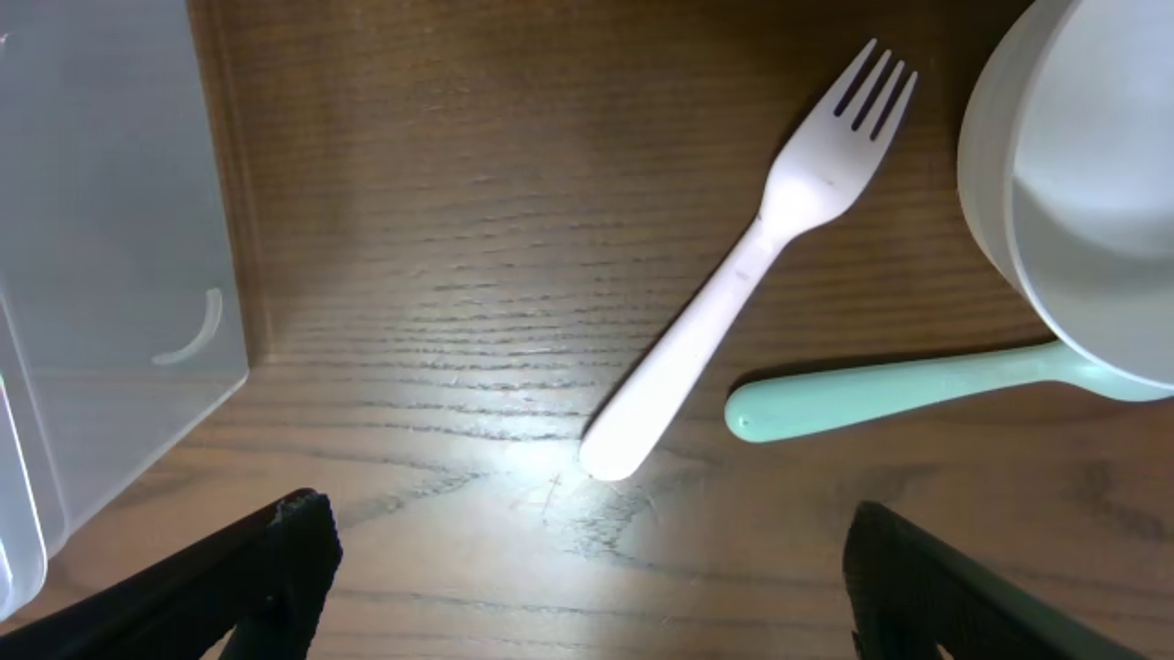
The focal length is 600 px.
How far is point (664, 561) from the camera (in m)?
0.228
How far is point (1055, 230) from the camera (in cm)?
17.6
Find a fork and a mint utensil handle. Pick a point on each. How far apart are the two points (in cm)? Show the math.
Fork: at (833, 153), depth ≈ 16.5 cm
Mint utensil handle: at (780, 409), depth ≈ 19.9 cm
Gap across the image ≈ 7.6 cm
Depth gap = 19.9 - 16.5 = 3.4 cm
Distance = √(gap across the image² + depth gap²) = √(7.6² + 3.4²) = 8.3 cm
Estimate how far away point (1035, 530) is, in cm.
21.2
